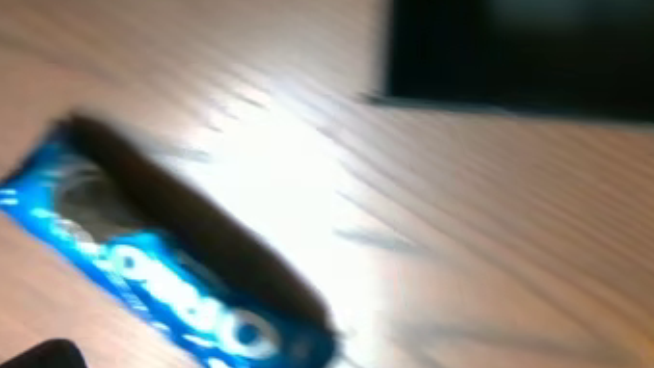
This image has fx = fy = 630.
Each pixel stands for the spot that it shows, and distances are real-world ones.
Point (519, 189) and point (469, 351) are 88mm apart.
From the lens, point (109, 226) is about 294mm away.
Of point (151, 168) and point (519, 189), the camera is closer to point (519, 189).
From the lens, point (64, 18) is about 313mm away.
